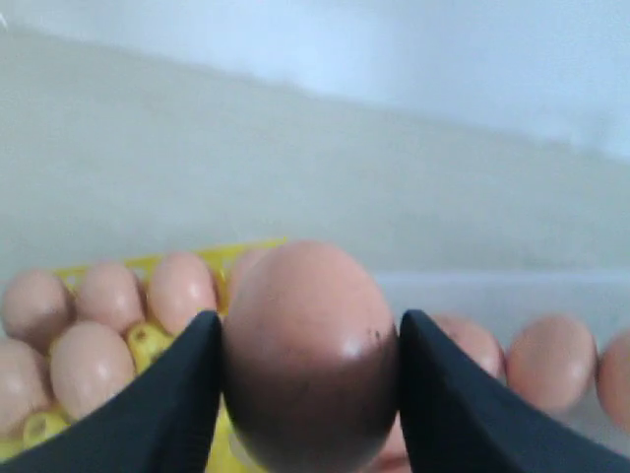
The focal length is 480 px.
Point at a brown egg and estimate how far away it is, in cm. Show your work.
Location: (311, 339)
Endpoints: (223, 357), (397, 357)
Apparent size = 397 − 223 = 174 px
True size ≈ 3.7 cm
Distance from the camera = focal length × true size ÷ apparent size = 480 × 3.7 ÷ 174 = 10.2 cm
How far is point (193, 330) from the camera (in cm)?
10.5
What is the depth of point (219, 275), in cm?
31.8
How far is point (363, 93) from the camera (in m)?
0.534
